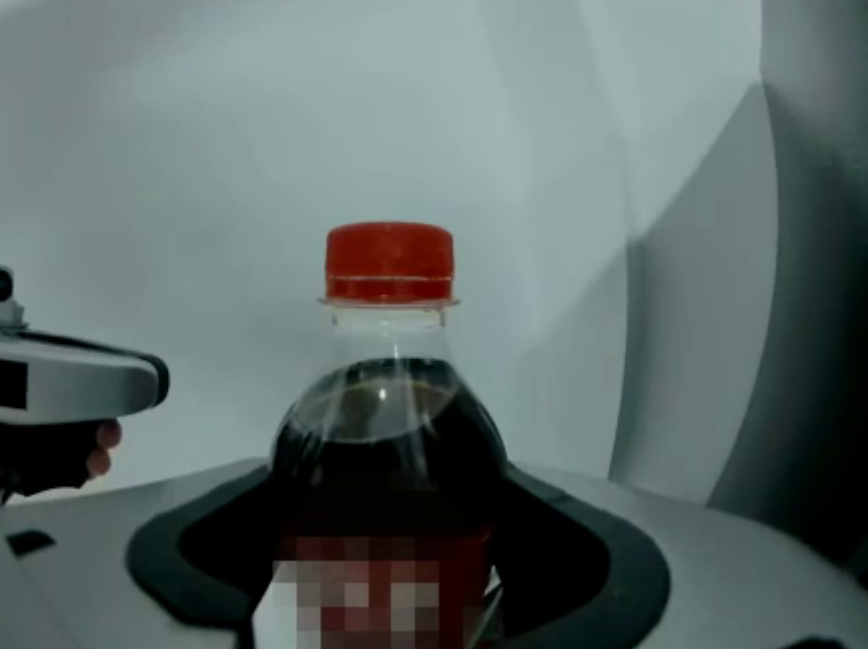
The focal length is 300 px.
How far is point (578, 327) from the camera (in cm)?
38.7
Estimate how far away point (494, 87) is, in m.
0.36
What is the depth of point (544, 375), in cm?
46.4
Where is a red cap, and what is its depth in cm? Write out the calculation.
Location: (389, 261)
Opposite edges: (389, 223), (389, 305)
Span in the image = 305 - 223 = 82 px
Actual span: about 2.2 cm
Distance = focal length * actual span / span in the image = 300 * 2.2 / 82 = 8.0 cm
